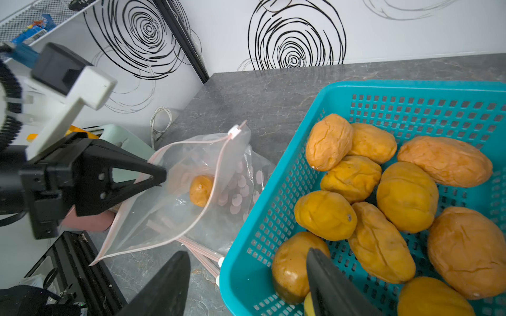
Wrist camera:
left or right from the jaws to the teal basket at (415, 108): Right
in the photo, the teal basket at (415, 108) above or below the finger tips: Above
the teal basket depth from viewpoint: 25.4 cm
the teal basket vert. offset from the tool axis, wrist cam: Up by 3.3 cm
